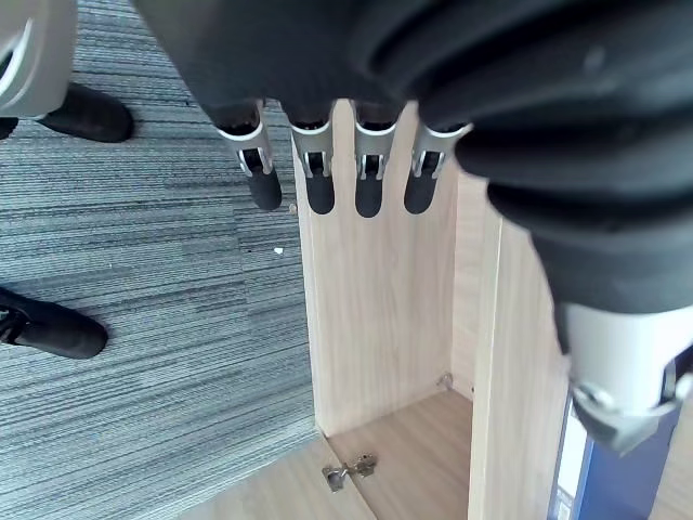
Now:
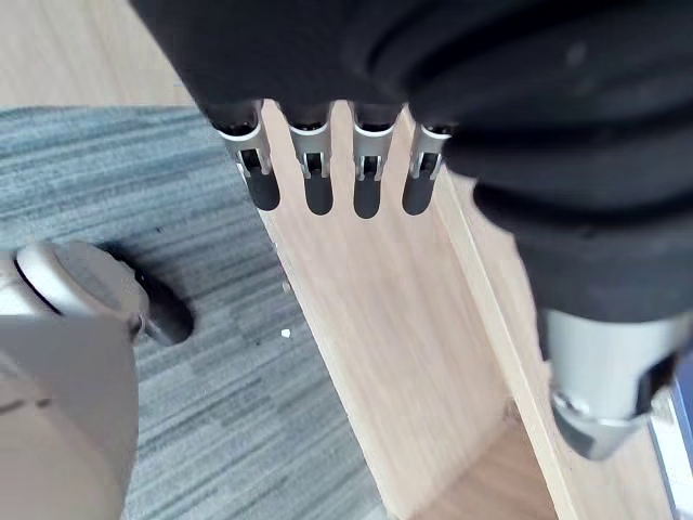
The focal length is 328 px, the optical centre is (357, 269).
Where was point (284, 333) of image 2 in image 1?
[277, 249]
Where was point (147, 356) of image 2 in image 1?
[143, 226]
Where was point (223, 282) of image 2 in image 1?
[234, 180]
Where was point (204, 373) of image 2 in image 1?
[192, 259]
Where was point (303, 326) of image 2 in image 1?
[296, 250]
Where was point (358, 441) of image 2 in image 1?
[311, 363]
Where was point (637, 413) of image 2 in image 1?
on the gripper
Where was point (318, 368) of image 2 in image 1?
[298, 292]
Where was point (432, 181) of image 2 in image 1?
on the gripper
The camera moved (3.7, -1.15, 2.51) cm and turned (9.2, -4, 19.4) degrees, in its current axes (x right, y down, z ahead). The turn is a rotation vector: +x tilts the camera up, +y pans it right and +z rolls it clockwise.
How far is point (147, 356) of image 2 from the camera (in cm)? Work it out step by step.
Same point in image 1: (143, 226)
Lens distortion: small
With the camera's turn undone = (143, 226) rotated by (-9.2, 4, -19.4) degrees = (179, 346)
Shift in x = 179 − 147 = 32 px
Pixels from centre = 179 − 357 = -178 px
Depth = (focal length × move right − pixels from centre × move ahead) ÷ shift = (328 × 3.7 − (-178) × 2.51) ÷ 32 = (1213.6 − (-446.78)) ÷ 32 = 1660.38 ÷ 32 = 51.9 cm
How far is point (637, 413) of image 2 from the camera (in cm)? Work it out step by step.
Same point in image 1: it moves with the camera, so can't triangulate
Estimated depth ≈ 5.7 cm
